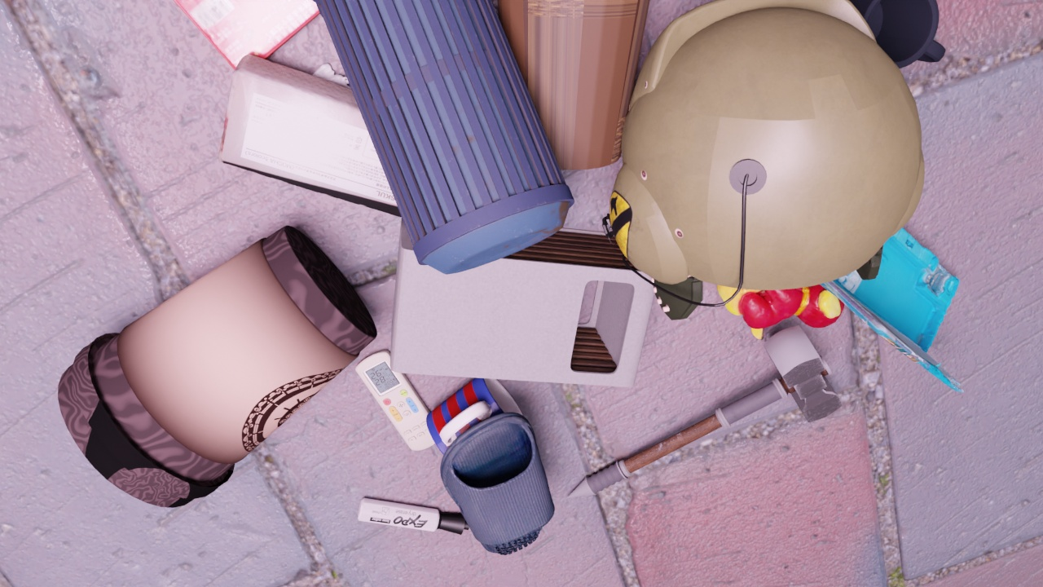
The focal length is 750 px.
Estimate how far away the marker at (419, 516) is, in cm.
84.4
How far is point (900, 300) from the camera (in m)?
0.70
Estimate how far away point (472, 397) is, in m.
0.72
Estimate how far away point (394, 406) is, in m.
0.78
